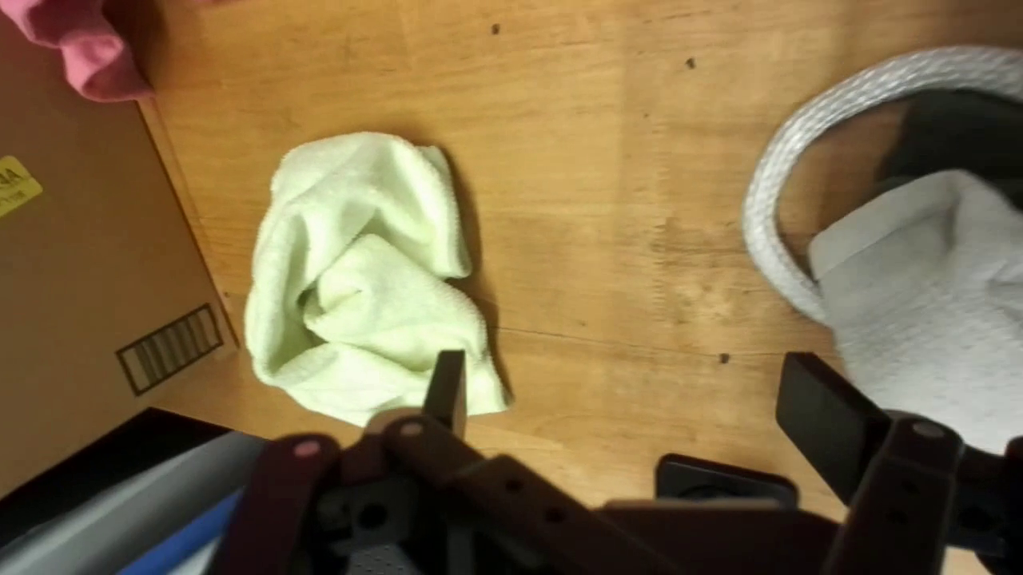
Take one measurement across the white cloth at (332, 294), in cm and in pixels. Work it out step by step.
Physical size ≈ 12.1 cm
Endpoints: (246, 315), (468, 261)
Size in pixels = sqrt((468 - 246)^2 + (315 - 261)^2) = 228 px
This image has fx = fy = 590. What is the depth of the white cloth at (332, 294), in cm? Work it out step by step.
Depth = focal length * physical size / size in pixels = 590 * 12.1 / 228 = 31.3 cm
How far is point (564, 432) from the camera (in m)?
0.37
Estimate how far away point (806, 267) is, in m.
0.26
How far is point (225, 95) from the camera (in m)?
0.37
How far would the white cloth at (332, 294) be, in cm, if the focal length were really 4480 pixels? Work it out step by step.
Depth = focal length * physical size / size in pixels = 4480 * 12.1 / 228 = 237.8 cm
